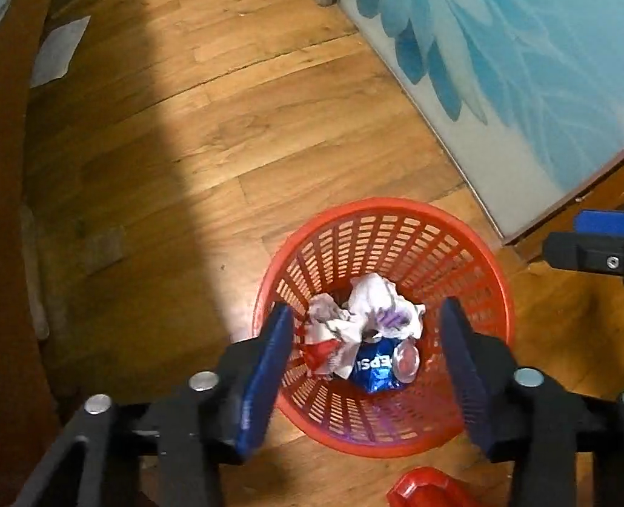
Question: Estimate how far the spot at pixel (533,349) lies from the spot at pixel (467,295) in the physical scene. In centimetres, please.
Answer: About 28.3cm.

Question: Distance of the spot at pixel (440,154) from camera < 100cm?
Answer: yes

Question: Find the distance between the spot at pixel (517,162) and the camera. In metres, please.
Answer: About 0.502m.

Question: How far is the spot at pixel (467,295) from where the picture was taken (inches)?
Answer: 17.0in, roughly.

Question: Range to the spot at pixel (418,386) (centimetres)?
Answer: Looks like 50.0cm.

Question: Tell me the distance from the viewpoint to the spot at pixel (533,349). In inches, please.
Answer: The spot at pixel (533,349) sits about 22.8in away.

